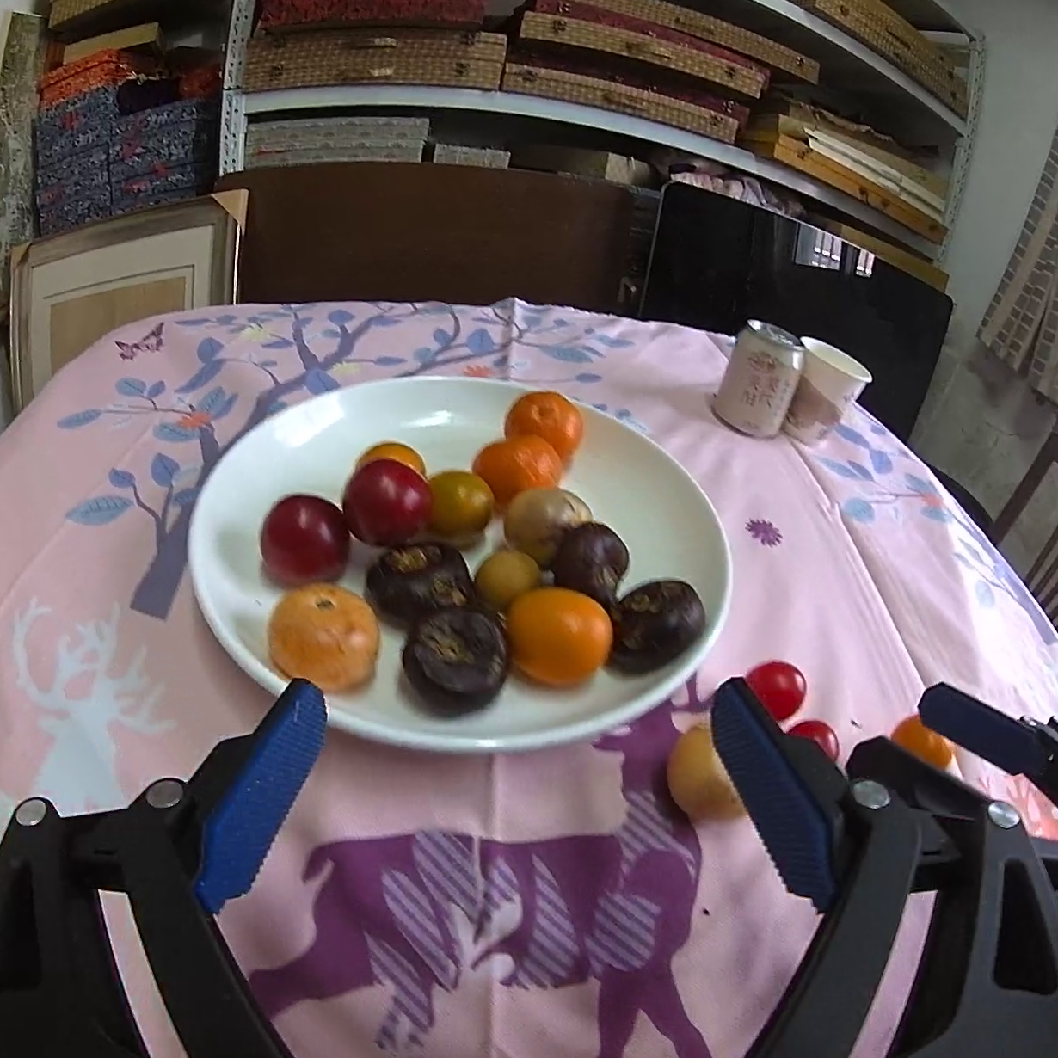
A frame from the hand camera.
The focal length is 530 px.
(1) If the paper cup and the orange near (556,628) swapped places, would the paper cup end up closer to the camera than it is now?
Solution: yes
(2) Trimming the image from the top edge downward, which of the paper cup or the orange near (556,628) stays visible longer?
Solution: the orange
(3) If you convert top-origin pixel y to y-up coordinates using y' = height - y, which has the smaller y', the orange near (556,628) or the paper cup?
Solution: the orange
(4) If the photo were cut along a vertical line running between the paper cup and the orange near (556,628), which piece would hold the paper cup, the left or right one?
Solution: right
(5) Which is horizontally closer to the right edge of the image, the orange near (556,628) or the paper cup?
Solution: the paper cup
